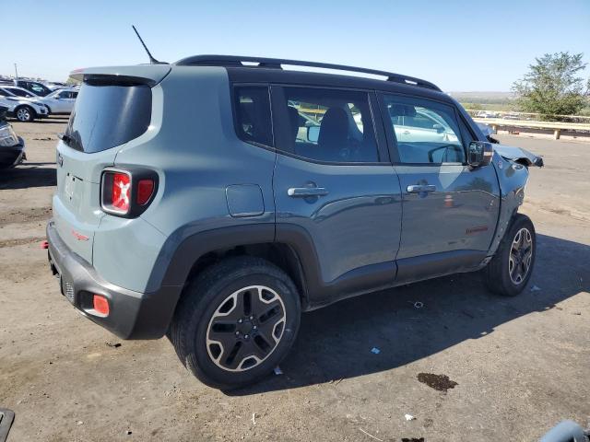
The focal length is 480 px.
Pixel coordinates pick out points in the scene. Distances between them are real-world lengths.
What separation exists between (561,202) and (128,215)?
9.19 metres

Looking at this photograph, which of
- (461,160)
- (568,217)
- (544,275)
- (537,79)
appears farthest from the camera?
(537,79)

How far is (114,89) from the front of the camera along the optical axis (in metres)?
2.75

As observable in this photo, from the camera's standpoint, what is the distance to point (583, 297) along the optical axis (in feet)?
15.5

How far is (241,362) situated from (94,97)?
6.02 ft

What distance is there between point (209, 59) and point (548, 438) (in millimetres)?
2539

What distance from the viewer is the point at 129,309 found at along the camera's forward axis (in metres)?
2.46

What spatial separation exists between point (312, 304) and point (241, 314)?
1.86 feet

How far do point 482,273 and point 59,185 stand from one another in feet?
12.4

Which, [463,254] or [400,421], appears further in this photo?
[463,254]

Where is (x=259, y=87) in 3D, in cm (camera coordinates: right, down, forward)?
(-21, -80, 287)

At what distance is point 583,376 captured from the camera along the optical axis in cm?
327

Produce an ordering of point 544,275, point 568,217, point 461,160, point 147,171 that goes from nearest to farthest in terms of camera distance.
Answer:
1. point 147,171
2. point 461,160
3. point 544,275
4. point 568,217

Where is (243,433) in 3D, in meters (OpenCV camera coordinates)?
(-0.27, 1.13, 2.53)

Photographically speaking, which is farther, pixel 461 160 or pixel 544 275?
pixel 544 275

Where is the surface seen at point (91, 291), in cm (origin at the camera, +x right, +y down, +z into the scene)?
(-108, 37, 254)

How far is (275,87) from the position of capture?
9.58 feet

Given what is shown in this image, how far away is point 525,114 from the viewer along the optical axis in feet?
123

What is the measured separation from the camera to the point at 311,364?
10.6ft

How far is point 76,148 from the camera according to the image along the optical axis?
114 inches

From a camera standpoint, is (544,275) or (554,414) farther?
(544,275)

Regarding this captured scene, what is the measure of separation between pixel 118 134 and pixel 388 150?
1.83 meters

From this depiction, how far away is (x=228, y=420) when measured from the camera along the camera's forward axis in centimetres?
263
